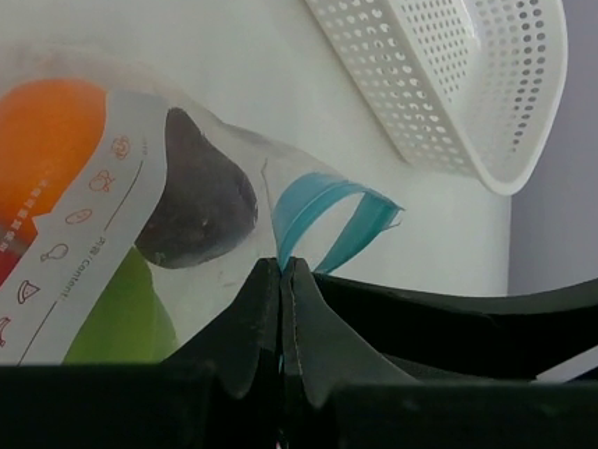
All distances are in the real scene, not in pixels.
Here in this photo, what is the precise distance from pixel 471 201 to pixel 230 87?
1.080 feet

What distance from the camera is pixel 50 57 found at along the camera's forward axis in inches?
10.52

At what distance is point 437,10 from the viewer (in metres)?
0.515

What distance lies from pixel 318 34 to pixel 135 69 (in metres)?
0.160

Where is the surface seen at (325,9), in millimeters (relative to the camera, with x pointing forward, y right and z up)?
(377, 18, 151)

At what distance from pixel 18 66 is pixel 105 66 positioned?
1.79 inches

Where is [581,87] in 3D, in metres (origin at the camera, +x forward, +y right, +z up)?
(0.642, 0.332, 0.162)

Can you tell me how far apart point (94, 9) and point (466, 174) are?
0.985 ft

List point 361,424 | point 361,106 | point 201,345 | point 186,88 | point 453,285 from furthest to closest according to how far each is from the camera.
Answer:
point 453,285 → point 361,106 → point 186,88 → point 201,345 → point 361,424

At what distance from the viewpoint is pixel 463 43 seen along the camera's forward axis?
1.817 ft

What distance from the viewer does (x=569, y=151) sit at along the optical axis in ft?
2.132

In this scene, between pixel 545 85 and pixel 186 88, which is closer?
pixel 186 88

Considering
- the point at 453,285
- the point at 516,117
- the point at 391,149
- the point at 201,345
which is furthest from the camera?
the point at 453,285

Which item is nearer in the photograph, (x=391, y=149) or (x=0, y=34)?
(x=0, y=34)

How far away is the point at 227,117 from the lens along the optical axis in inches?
13.71

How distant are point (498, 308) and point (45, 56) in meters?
0.239

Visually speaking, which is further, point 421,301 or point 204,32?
point 204,32

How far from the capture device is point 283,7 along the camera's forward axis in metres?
0.379

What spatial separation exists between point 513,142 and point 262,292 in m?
0.444

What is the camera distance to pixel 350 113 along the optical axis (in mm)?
435

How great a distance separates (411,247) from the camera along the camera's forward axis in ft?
1.652

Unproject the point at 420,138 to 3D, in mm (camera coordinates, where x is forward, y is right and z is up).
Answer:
(431, 95, 68)

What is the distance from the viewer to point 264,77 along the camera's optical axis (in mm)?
369
